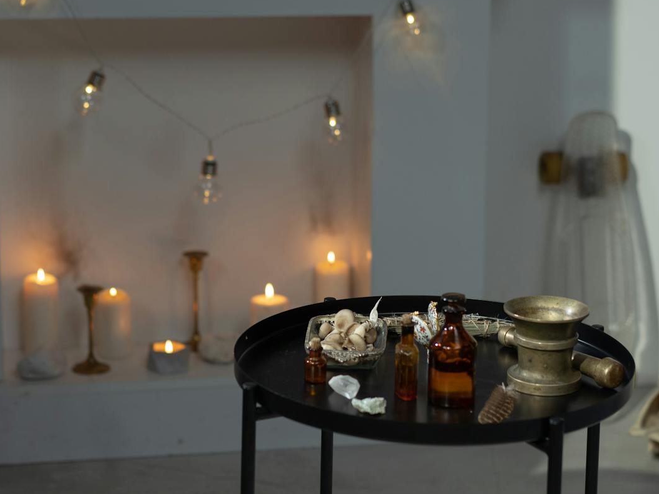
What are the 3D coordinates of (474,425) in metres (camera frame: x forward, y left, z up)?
(1.72, -0.20, -0.24)

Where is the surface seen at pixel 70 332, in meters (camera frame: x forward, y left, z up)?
(3.45, 0.70, -0.23)

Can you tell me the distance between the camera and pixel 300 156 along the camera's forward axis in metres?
3.43

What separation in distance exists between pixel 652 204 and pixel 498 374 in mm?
1695

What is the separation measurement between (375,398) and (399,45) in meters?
1.44

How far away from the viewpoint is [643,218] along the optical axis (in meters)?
3.53

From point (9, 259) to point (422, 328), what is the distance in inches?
67.0

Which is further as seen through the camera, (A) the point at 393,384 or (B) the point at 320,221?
(B) the point at 320,221

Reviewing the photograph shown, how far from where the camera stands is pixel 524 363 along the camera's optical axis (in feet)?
6.19

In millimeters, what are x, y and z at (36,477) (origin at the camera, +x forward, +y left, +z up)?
(3007, 689, -543)

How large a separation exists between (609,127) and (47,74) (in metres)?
1.49

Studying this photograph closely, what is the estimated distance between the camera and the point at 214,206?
11.2 feet

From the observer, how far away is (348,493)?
9.61 feet

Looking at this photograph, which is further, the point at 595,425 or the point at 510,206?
the point at 510,206

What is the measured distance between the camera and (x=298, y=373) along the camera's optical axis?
6.48 feet

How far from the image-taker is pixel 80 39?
3.26 m

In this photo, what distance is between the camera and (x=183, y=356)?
3.25 meters

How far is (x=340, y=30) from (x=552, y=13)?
22.4 inches

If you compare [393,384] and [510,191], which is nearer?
[393,384]

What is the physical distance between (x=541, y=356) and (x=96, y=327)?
1.73m

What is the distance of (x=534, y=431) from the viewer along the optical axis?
1760 millimetres
